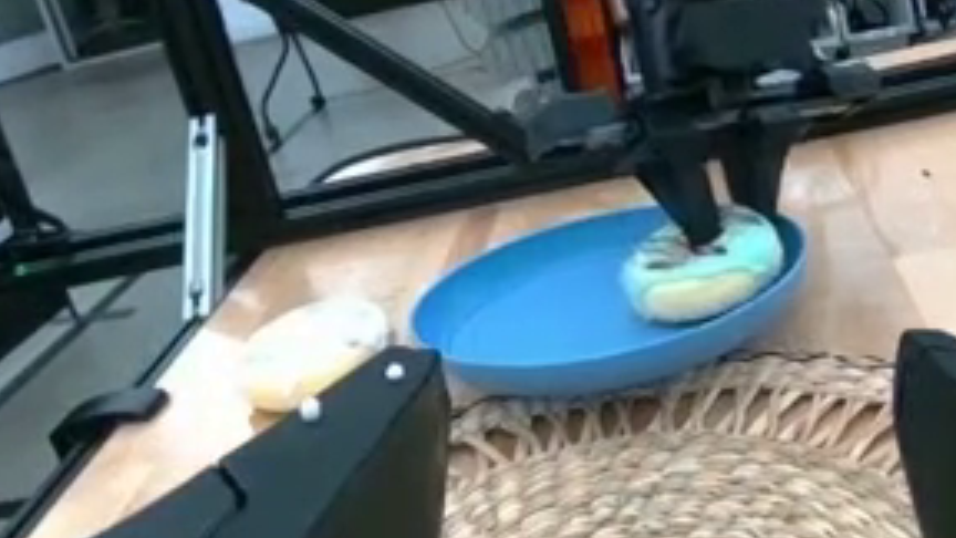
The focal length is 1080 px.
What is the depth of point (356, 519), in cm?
7.1
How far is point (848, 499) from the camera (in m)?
0.362
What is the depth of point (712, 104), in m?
0.524
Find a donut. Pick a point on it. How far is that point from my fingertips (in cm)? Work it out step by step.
Where the fingertips would meet: at (679, 377), depth ~ 10.9 cm
Donut: at (708, 270), depth ~ 49.1 cm
Forward = object depth - fingertip depth = 49.1 - 10.9 = 38.2 cm
Right of the fingertips ~ 5.0 cm
Down from the fingertips ~ 1.6 cm
Distance = sqrt(forward**2 + right**2 + down**2) = sqrt(38.2**2 + 5.0**2 + 1.6**2) = 38.6 cm
